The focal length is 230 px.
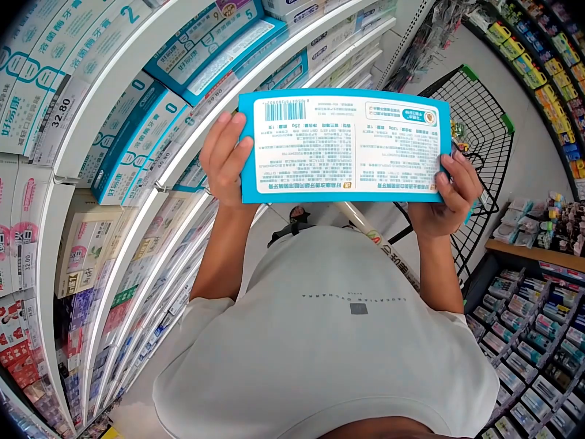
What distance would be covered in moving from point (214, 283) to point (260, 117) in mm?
249

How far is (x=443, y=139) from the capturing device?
0.18 metres

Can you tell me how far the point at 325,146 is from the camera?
7.76 inches

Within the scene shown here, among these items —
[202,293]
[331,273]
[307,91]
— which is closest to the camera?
[307,91]

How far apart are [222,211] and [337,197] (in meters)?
0.16

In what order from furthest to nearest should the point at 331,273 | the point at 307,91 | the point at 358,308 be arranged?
the point at 331,273 → the point at 358,308 → the point at 307,91

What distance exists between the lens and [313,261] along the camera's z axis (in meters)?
0.32

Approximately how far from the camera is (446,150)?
0.18 metres

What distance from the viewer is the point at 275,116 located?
0.19m

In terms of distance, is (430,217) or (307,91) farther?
(430,217)

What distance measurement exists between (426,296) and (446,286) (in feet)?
0.13

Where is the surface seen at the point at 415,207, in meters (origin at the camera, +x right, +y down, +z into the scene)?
(0.153, -0.015, 0.249)

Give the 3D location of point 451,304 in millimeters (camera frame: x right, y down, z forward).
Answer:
(264, 141, 285)

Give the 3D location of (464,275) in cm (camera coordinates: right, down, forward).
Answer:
(132.7, 42.4, 132.6)

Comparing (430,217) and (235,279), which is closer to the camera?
(430,217)

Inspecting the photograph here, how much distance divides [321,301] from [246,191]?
138 millimetres

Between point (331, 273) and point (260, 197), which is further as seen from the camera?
point (331, 273)

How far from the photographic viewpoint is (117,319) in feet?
1.81

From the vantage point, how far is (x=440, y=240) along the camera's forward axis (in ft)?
0.90

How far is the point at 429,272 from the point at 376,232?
154 mm

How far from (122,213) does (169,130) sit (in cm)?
17.0

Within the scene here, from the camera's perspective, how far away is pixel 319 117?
190 millimetres

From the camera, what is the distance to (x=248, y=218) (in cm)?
30.1
